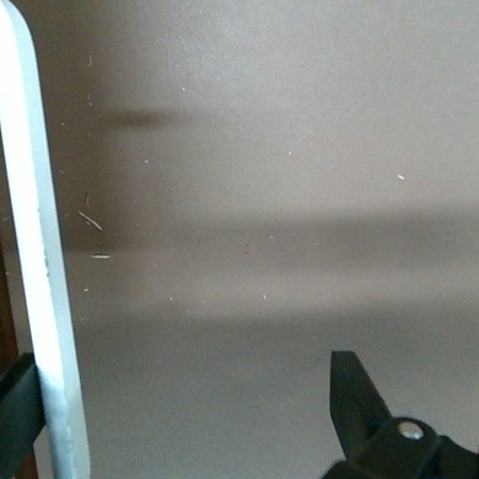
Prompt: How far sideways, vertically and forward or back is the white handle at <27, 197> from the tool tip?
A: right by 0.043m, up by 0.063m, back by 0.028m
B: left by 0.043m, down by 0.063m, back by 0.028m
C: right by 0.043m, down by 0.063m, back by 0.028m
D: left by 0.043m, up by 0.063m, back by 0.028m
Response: D

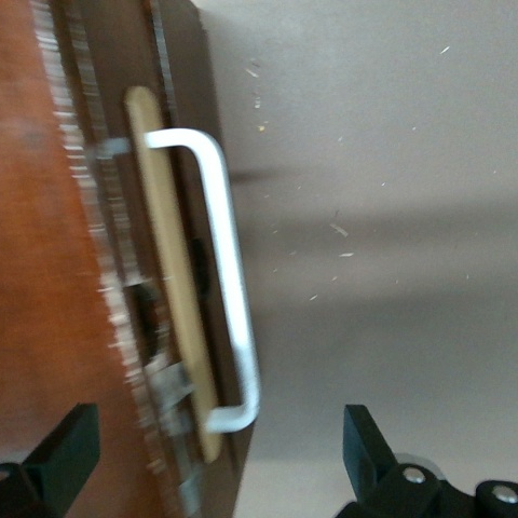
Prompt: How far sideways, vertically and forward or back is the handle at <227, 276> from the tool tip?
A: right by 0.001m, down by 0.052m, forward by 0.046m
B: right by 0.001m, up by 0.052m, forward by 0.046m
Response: B

